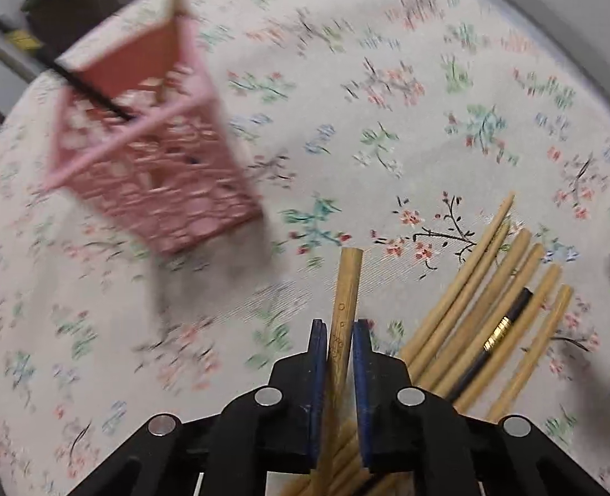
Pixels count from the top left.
The camera sees the pink perforated holder at x=154, y=151 at a depth of 4.7 inches.
Looking through the camera, the point at x=139, y=361 is about 6.6 inches away.
Of the point at x=374, y=479 and the point at x=114, y=34, the lower depth value goes to the point at x=374, y=479.
The scene depth at the point at x=450, y=339 is 5.8 inches.
Measured point to point, the pink perforated holder at x=154, y=151 and the point at x=374, y=479 are 6.7 inches apart.
